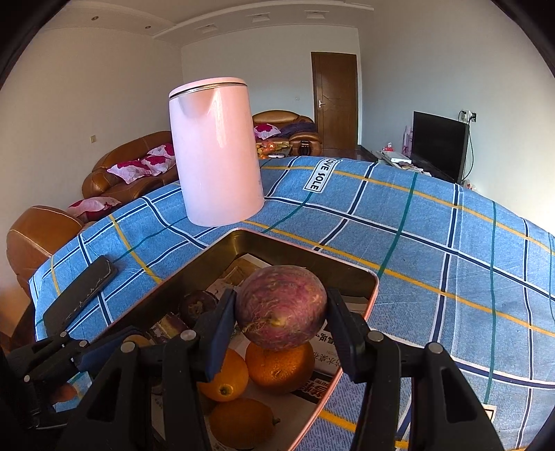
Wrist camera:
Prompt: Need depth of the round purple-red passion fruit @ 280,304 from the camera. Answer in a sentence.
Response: From the lens, the round purple-red passion fruit @ 280,304 is about 9.2 centimetres away.

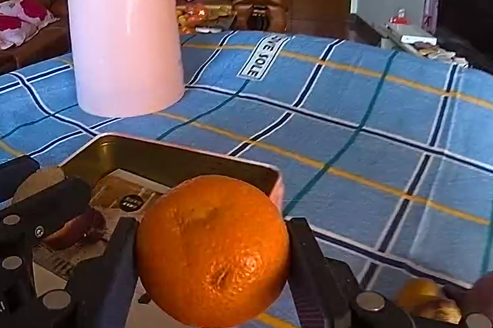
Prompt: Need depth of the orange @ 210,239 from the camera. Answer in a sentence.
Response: From the lens, the orange @ 210,239 is about 9.5 centimetres away.

